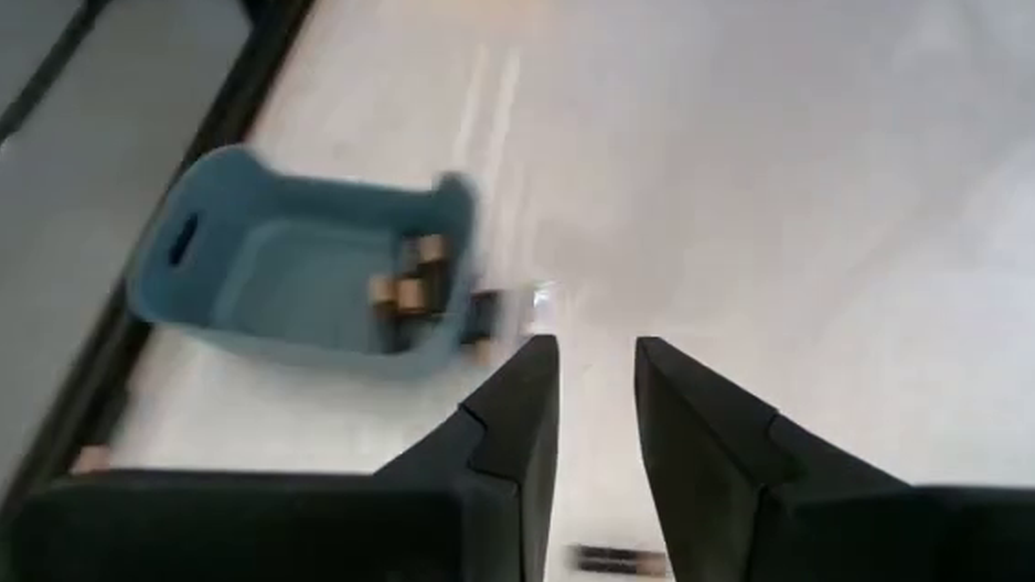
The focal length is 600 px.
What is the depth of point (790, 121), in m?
0.384
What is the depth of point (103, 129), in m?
1.426
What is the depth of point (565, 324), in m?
0.316
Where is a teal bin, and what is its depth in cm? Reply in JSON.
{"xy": [266, 247], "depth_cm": 33.6}
